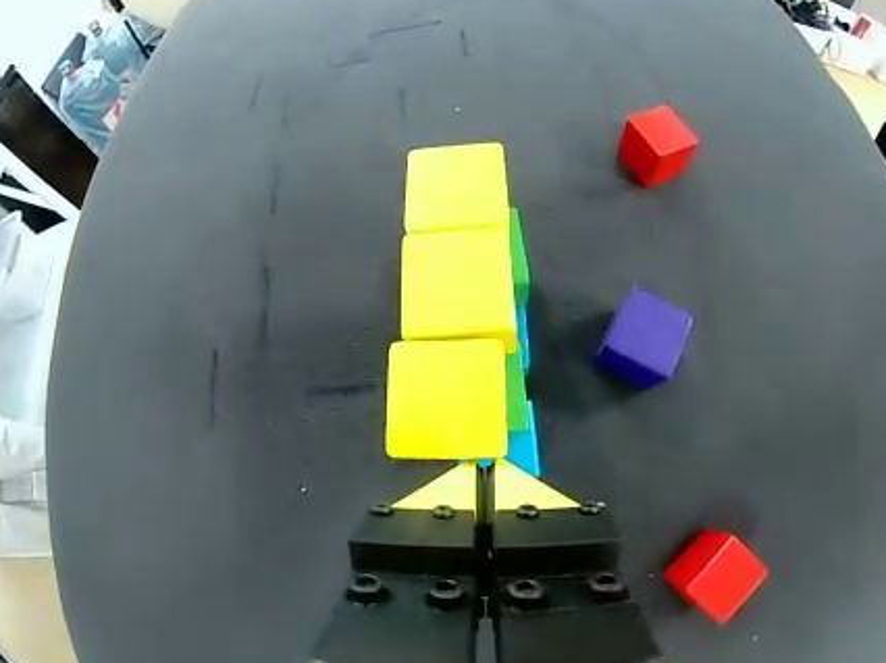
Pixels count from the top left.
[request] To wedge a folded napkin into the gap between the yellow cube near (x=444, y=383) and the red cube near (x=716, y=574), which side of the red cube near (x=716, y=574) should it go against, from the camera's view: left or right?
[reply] left
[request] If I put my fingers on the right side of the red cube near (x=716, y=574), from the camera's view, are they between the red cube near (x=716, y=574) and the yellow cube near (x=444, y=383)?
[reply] no
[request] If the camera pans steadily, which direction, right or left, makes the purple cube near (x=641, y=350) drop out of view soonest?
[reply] left
